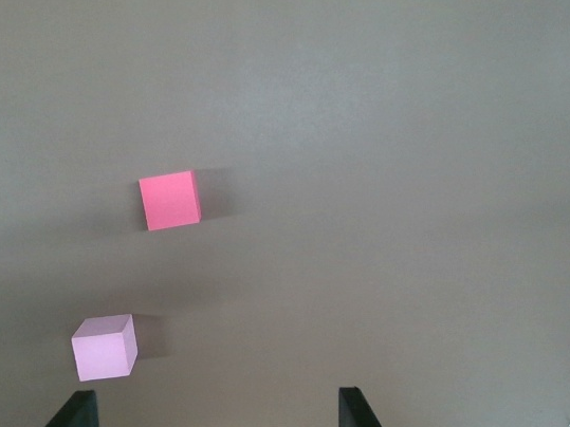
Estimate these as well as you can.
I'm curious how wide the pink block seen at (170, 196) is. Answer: 6.1 cm
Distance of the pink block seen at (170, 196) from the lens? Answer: 45.3 cm
